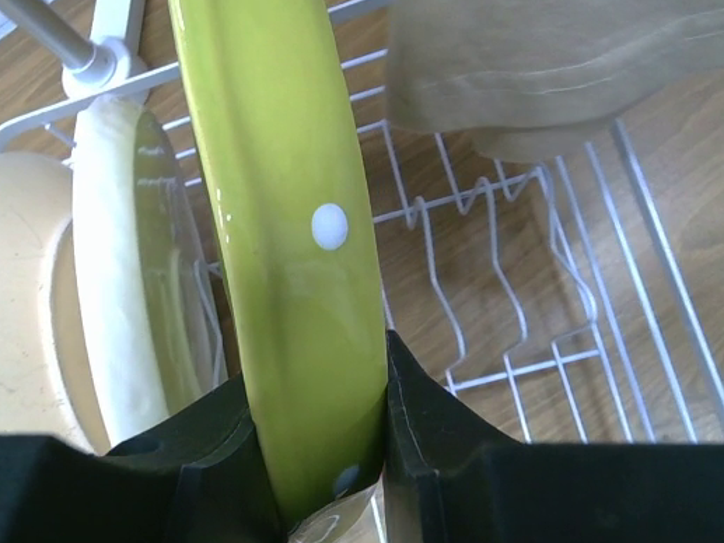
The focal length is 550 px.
the surface at (174, 23) depth (from camera): 7.8 centimetres.
the lime dotted plate at pixel (280, 210) depth: 7.9 centimetres.
the surface at (572, 221) distance from lens: 33.7 centimetres.
